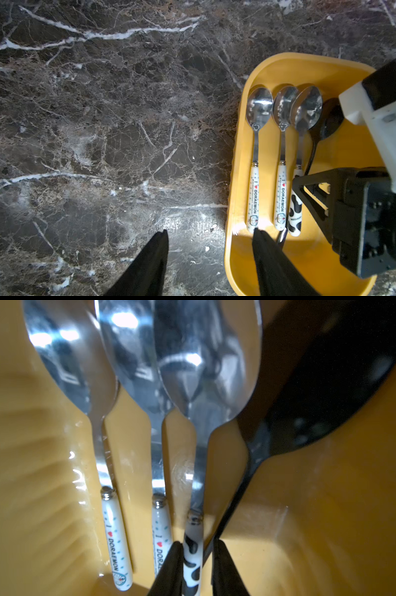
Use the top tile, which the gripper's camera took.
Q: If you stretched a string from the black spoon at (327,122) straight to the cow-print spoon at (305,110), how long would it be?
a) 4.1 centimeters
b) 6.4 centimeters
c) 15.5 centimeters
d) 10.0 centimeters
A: a
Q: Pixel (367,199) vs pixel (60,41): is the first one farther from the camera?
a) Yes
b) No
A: b
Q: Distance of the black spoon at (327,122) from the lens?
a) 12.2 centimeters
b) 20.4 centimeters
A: b
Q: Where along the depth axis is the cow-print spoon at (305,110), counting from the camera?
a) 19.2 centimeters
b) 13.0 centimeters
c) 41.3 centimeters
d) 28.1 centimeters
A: a
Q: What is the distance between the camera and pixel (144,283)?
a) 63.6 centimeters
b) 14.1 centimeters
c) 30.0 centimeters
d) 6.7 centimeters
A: d
